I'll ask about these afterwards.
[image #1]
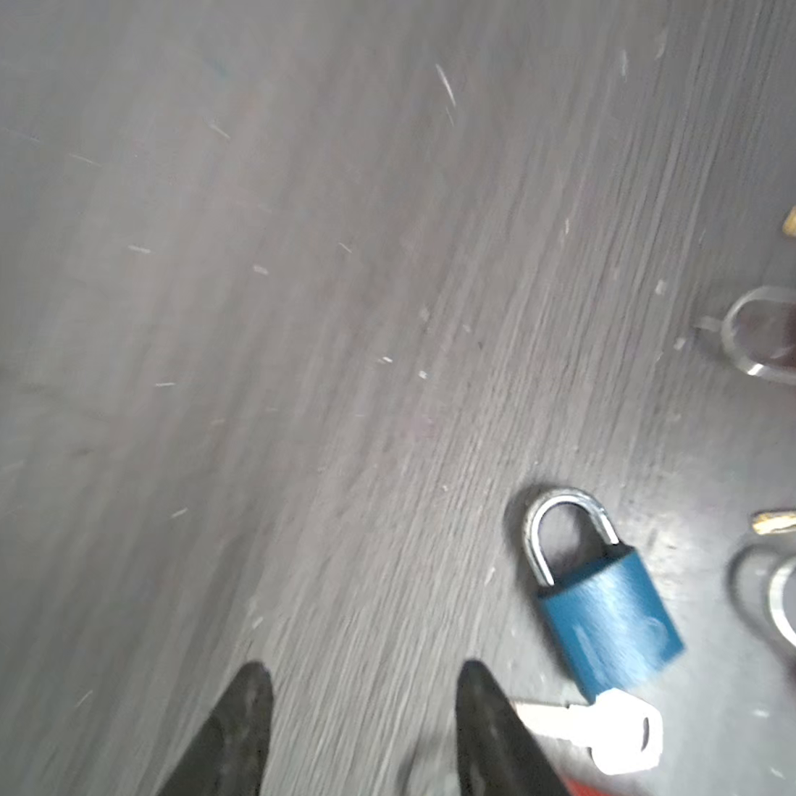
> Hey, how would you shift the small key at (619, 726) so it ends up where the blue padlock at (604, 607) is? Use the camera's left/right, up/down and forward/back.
Left by 10mm, then up by 42mm, then back by 9mm.
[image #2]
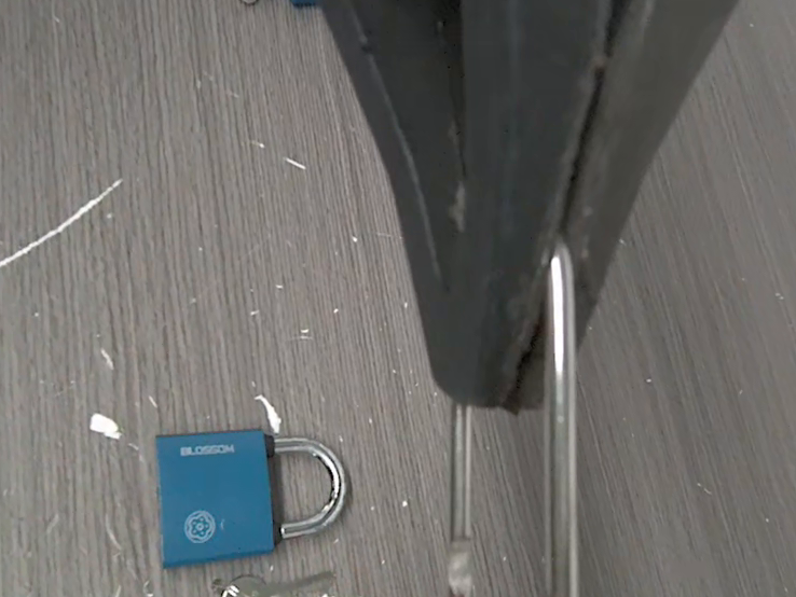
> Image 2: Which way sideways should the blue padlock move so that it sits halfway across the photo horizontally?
Right.
